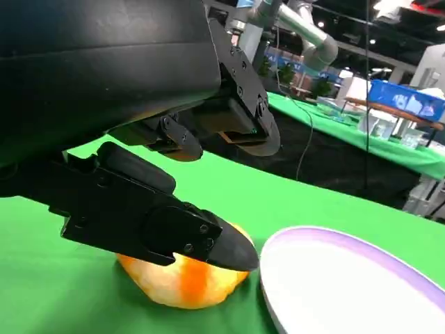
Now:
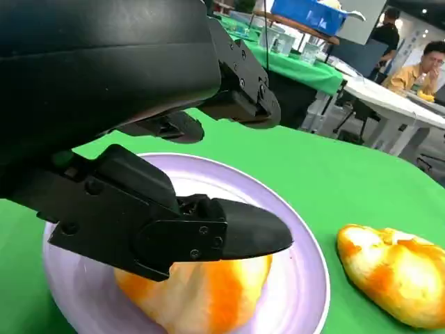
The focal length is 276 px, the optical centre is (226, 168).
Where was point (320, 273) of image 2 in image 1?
out of view
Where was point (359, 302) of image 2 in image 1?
out of view
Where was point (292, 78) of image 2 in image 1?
[393, 161]
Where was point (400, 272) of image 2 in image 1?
out of view
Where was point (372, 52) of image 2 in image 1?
out of view
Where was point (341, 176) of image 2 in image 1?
out of view
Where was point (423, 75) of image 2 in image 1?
out of view
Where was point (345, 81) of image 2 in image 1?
out of view
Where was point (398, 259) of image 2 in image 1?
out of view
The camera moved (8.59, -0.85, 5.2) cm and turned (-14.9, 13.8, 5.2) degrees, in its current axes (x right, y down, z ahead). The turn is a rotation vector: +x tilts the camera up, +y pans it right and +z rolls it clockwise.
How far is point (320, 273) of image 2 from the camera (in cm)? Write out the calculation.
Match in image 1: out of view, so can't triangulate
Estimated depth: about 20.2 cm
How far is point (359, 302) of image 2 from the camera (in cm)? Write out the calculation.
Match in image 1: out of view, so can't triangulate
Estimated depth: about 21.9 cm
